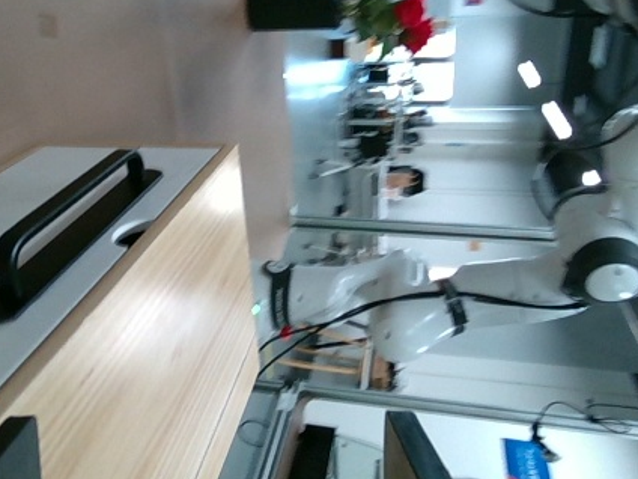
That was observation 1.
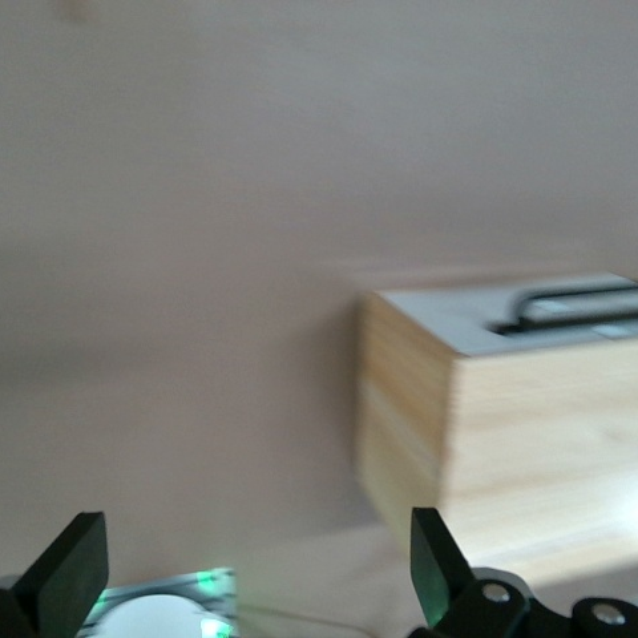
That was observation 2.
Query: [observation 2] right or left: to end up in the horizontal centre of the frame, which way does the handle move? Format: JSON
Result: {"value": "left"}
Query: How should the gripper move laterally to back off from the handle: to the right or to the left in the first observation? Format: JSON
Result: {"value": "right"}
